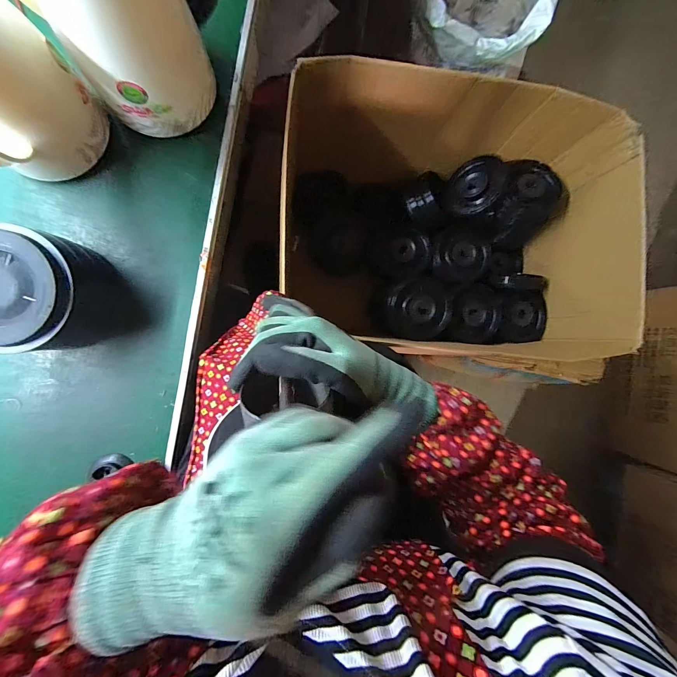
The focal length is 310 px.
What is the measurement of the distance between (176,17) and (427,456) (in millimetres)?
544

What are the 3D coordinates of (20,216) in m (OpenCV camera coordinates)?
(-0.446, -0.171, 0.435)

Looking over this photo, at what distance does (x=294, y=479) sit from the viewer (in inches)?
5.38

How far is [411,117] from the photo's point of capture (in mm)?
670

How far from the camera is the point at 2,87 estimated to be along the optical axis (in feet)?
1.03

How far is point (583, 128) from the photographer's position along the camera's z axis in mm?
669

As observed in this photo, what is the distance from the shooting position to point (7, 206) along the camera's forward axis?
434 mm

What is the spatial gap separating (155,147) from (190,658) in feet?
1.86

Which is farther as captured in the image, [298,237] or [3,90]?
[298,237]

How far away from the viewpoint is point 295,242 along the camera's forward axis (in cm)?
84.9

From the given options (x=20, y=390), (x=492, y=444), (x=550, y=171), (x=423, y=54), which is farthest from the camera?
(x=423, y=54)

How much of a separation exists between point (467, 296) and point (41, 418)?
2.853 feet

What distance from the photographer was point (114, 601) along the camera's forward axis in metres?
0.15

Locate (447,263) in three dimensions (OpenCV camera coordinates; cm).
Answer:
(29.0, -19.9, 82.3)

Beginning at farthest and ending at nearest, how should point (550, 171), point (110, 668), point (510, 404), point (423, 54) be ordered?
point (510, 404) → point (423, 54) → point (550, 171) → point (110, 668)

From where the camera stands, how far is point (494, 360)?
1.00 meters

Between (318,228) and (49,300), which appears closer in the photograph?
(49,300)

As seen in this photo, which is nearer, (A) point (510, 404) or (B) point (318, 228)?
(B) point (318, 228)

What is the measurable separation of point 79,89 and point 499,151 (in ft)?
2.71

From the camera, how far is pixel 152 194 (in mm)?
453

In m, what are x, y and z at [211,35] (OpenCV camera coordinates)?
(-0.190, -0.453, 0.464)

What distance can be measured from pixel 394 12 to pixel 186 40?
1.29m

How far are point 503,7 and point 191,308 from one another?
1494 mm
